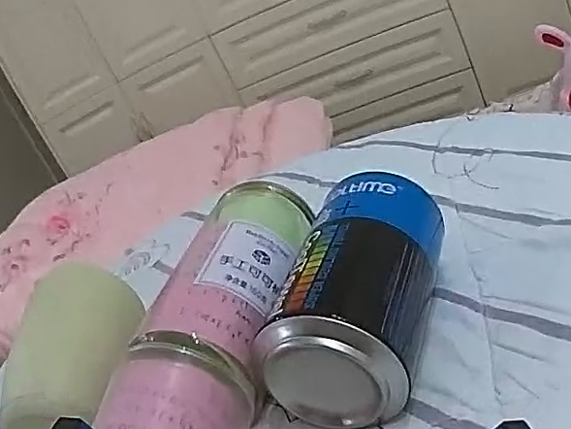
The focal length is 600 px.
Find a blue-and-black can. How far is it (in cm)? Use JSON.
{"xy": [333, 354], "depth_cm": 21.2}
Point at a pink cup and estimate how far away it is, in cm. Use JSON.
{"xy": [177, 412], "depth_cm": 22.1}
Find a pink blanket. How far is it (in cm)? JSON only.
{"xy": [112, 206], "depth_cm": 128.3}
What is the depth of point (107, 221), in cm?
120.2
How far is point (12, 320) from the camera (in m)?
0.957
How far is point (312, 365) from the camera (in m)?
0.219
